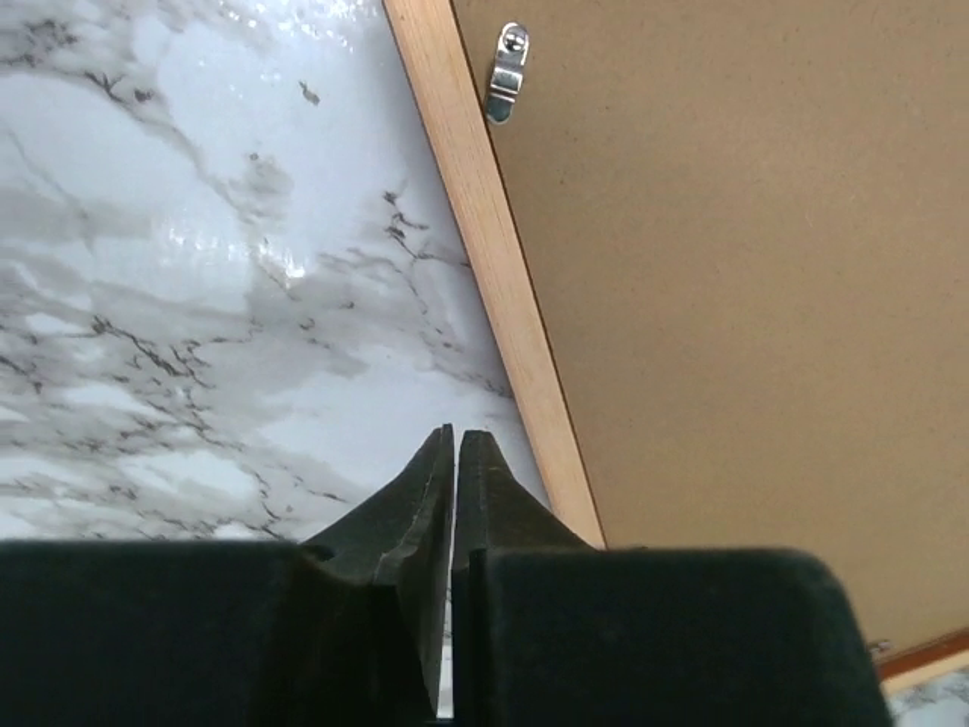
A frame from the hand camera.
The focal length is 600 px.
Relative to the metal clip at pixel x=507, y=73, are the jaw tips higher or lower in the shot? In the shot, the jaw tips appear lower than the metal clip at pixel x=507, y=73.
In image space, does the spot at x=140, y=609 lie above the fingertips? No.
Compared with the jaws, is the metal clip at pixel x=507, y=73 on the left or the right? That's right.
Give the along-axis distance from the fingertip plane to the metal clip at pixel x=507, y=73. The metal clip at pixel x=507, y=73 is 0.07 m ahead.
